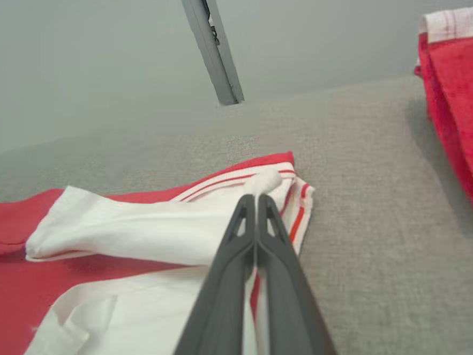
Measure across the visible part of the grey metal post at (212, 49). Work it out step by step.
Real size: about 6.5 cm
Edge pixels: (200, 53), (228, 44)
Size in pixels = sqrt((228 - 200)^2 + (53 - 44)^2) = 29 px
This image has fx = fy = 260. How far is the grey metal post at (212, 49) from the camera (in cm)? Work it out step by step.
Distance = focal length * real size / size in pixels = 260 * 6.5 / 29 = 58.3 cm
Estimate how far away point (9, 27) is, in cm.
60.1
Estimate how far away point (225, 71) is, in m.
0.60
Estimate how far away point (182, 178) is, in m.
0.22
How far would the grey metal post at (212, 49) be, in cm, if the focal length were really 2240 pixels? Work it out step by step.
Distance = focal length * real size / size in pixels = 2240 * 6.5 / 29 = 502.1 cm
